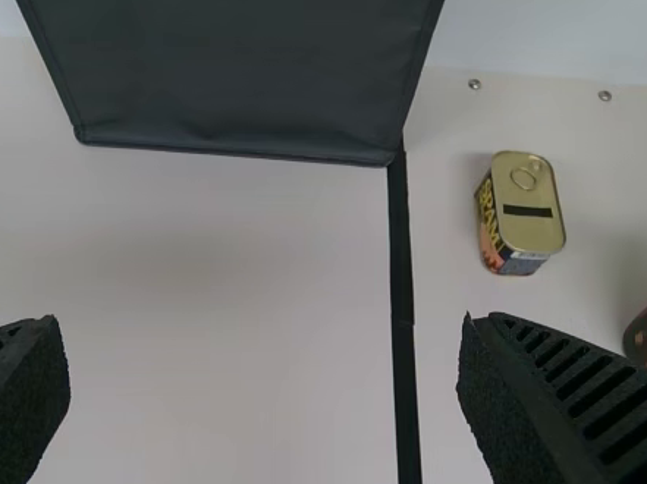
Question: In the photo, does the black strip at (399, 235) lie right or left of the tin at (517, 195)?
a: right b: left
Answer: b

Question: Fingers open to 11 cm. Is the tin at (517, 195) too wide for them?
a: Yes b: No
Answer: b

